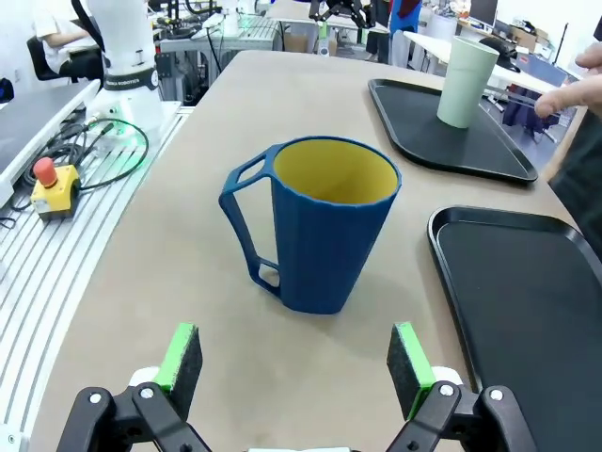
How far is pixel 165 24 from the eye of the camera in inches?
63.16

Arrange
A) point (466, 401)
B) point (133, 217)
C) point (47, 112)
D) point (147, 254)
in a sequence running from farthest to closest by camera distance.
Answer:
1. point (47, 112)
2. point (133, 217)
3. point (147, 254)
4. point (466, 401)

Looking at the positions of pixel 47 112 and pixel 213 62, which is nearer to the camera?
pixel 47 112

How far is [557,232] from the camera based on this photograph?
0.366m

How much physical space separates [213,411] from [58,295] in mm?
348

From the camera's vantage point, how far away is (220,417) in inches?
7.58

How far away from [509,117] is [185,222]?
350.8 centimetres

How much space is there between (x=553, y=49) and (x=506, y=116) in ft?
4.580

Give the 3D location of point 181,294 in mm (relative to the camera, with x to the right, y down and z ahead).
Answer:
(-97, 49, 260)

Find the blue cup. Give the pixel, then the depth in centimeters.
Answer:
(324, 235), 18.7 centimeters

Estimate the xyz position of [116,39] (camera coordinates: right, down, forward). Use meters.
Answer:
(-0.371, -0.389, 0.529)

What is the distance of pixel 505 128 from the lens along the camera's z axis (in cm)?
290.0

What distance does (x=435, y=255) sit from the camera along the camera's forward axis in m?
0.300

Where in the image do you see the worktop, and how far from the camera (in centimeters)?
[169, 235], 30.5 centimeters

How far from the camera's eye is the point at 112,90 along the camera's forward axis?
2.011 ft

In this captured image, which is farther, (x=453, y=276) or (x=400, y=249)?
(x=400, y=249)

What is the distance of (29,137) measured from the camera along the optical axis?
58.0cm

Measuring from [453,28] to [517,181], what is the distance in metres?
3.765

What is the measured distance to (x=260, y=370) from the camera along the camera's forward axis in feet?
0.724
